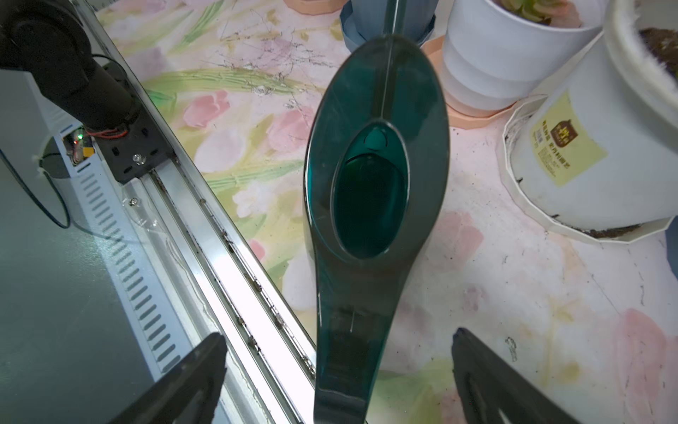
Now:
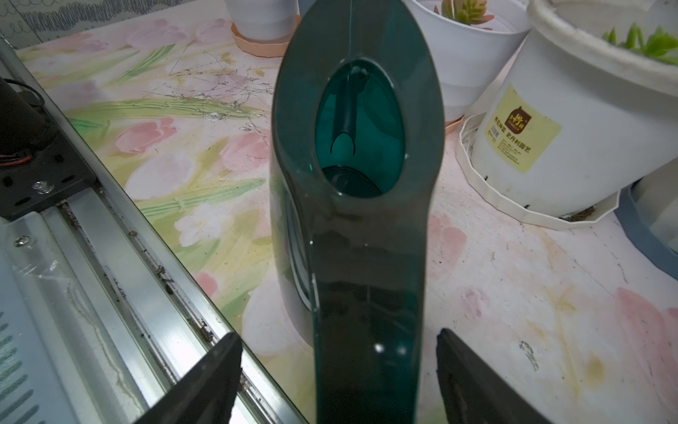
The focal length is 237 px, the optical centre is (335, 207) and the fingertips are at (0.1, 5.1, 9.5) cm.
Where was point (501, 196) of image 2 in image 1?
[529, 203]
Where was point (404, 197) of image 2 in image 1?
[391, 263]
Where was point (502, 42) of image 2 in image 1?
[567, 40]
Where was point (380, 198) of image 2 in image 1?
[373, 262]
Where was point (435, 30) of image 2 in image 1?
[490, 22]
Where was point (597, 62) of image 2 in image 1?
[656, 104]
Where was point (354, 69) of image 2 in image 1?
[375, 128]
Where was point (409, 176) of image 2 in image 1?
[399, 245]
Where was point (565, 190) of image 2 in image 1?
[598, 211]
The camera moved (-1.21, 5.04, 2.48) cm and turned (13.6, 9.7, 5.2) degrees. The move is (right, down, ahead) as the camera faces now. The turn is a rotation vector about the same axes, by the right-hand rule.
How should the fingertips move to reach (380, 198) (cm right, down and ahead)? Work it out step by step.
In image 1: (373, 262)
Lens distortion: small
Without the rotation = (373, 262) rotated by (-13.6, -9.7, -5.2) degrees = (342, 322)
Disparity in y = 322 - 198 = 124 px
Pixels from centre = 322 - 207 = 115 px
Depth = (focal length * move down - pixels from centre * move ahead) / disparity = (237 * 5.04 - 115 * 2.48) / 124 = (1194.48 - 285.2) / 124 = 909.28 / 124 = 7.3 cm
Right of the camera = (x - centre x) * depth / focal length = (380 - 335) * 7.3 / 237 = 1.4 cm
Down from the camera = (y - centre y) * depth / focal length = (198 - 207) * 7.3 / 237 = -0.3 cm
Offset = (right, down, depth) - fingertips = (1.4, -0.3, 7.3) - (0.1, 5.1, 9.5) = (1.3, -5.4, -2.2) cm
Between the fingers? no
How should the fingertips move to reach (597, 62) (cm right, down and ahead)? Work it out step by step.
In image 1: (656, 104)
Lens distortion: small
Without the rotation = (656, 104) rotated by (-13.6, -9.7, -5.2) degrees = (541, 157)
Disparity in y = 157 - 62 = 95 px
Pixels from centre = 157 - 207 = -50 px
Depth = (focal length * move down - pixels from centre * move ahead) / disparity = (237 * 5.04 - (-50) * 2.48) / 95 = (1194.48 - (-124)) / 95 = 1318.48 / 95 = 13.9 cm
Right of the camera ~ 15.4 cm
Down from the camera ~ -8.0 cm
Offset = (right, down, depth) - fingertips = (15.4, -8.0, 13.9) - (0.1, 5.1, 9.5) = (15.3, -13.1, 4.4) cm
Between the fingers? no
